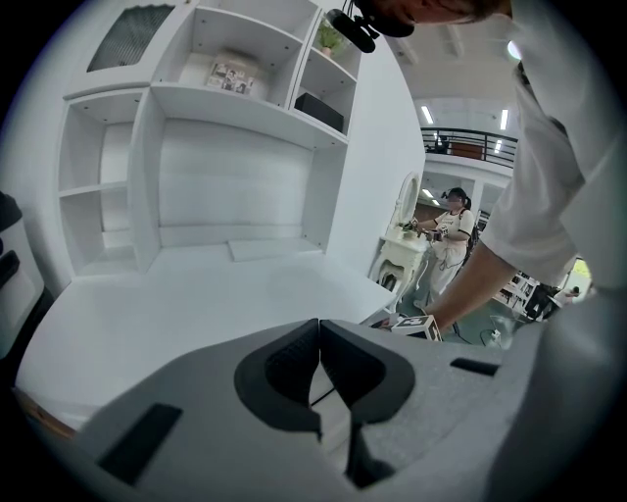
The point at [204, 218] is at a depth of 0.519 m.
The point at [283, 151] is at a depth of 0.615 m.
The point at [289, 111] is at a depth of 0.357 m.
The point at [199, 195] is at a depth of 0.479 m.
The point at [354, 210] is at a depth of 1.048 m.
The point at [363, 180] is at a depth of 0.998 m.
